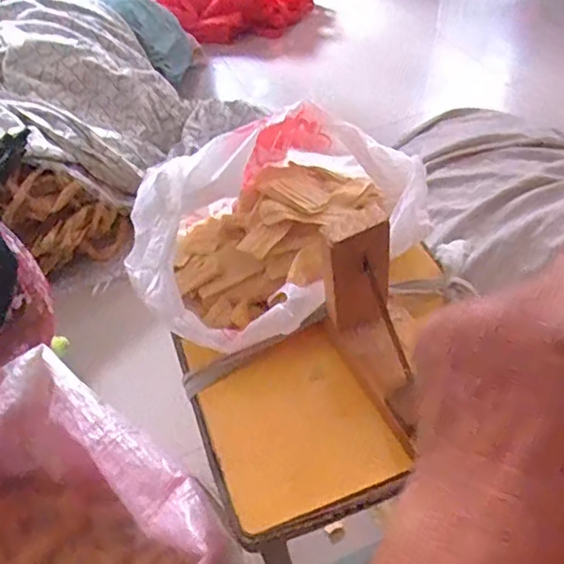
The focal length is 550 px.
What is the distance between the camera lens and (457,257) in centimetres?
47.6

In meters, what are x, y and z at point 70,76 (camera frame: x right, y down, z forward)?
(-0.414, -0.403, 1.088)

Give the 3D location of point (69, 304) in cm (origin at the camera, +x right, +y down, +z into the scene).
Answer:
(-40.7, 4.3, 106.0)

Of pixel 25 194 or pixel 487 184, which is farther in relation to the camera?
pixel 25 194

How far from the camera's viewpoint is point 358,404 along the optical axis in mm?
414

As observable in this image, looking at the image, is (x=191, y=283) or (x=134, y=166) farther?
(x=134, y=166)

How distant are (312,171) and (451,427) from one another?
0.358 metres

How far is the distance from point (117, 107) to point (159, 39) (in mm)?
245

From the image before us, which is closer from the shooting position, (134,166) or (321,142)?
(321,142)

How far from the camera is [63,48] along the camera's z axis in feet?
3.543

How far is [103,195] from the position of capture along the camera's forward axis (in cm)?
102.4

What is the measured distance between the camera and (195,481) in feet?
1.315

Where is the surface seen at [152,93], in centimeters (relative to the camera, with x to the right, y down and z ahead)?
(-27.3, -39.8, 116.8)

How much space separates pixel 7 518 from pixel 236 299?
306 mm

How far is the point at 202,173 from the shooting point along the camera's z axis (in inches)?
16.42

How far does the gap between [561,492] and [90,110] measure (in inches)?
44.62

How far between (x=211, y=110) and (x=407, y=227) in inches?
37.42

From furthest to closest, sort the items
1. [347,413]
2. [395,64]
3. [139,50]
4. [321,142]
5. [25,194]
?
[395,64] → [139,50] → [25,194] → [321,142] → [347,413]

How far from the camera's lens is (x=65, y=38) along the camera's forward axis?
1.092 metres

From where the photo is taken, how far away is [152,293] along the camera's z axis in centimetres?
38.1

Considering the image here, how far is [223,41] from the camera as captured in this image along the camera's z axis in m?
1.600

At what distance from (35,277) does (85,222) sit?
0.369m

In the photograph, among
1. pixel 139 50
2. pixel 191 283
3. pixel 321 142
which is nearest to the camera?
pixel 191 283
